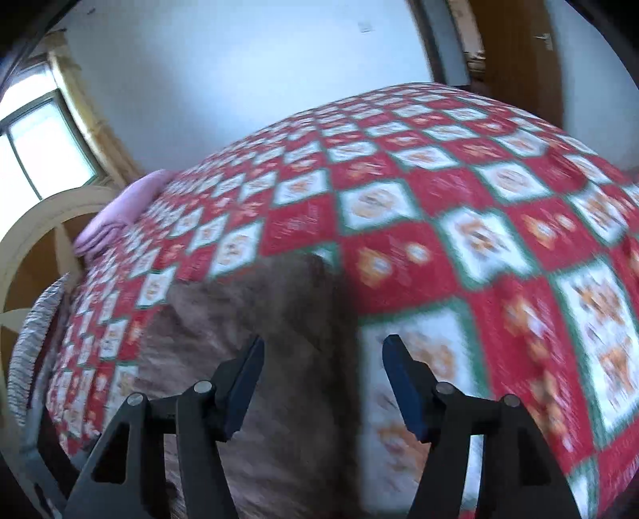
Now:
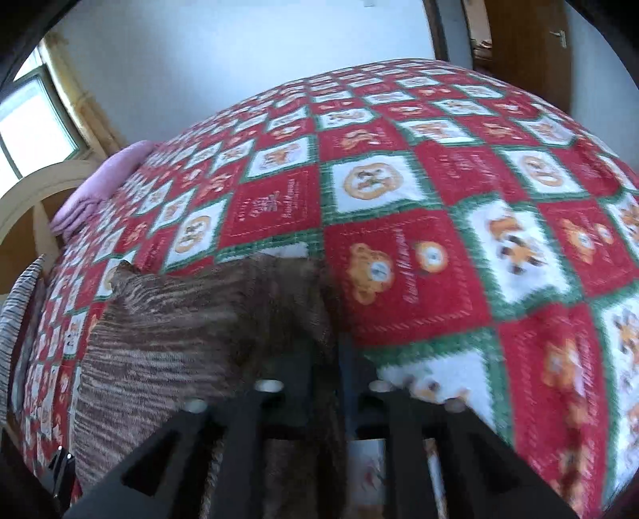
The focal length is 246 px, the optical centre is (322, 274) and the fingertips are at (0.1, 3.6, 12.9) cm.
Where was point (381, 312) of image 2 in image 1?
[382, 293]
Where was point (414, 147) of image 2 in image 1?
[407, 175]
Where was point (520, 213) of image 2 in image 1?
[487, 217]
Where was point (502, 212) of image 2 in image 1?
[472, 218]
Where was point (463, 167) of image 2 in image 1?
[444, 187]
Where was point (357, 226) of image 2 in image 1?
[364, 236]
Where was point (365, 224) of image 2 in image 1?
[370, 234]
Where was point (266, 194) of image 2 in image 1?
[293, 217]
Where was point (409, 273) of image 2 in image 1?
[402, 265]
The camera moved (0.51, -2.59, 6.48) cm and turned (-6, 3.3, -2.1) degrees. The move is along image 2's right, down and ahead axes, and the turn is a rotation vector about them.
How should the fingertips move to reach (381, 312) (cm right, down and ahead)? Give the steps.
In image 1: (382, 293)
Lens distortion: small
With the camera's turn undone = (382, 293) rotated by (6, -3.3, 2.1) degrees = (367, 269)
Shift in y = 269 - 312 = -43 px
Pixels from centre = 269 - 274 = -5 px
Depth = (focal length · move down - pixels from centre · move ahead) / shift = (246 · (-2.59) - (-5) · 6.48) / (-43) = (-637.14 - (-32.4)) / (-43) = -604.74 / (-43) = 14.1 cm
Right of the camera ≈ 3.5 cm
Down from the camera ≈ 2.3 cm
From the fingertips = (right, down, depth) - fingertips = (3.5, 2.3, 14.1) - (0.1, 3.6, 12.9) = (3.4, -1.3, 1.2) cm
Between the fingers? maybe
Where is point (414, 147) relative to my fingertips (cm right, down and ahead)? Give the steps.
In image 1: (407, 175)
Lens distortion: too large to triangulate
Estimated depth ≈ 21.7 cm
Right of the camera ≈ 9.5 cm
Down from the camera ≈ -13.1 cm
From the fingertips = (right, down, depth) - fingertips = (9.5, -13.1, 21.7) - (0.1, 3.6, 12.9) = (9.4, -16.7, 8.8) cm
Between the fingers? no
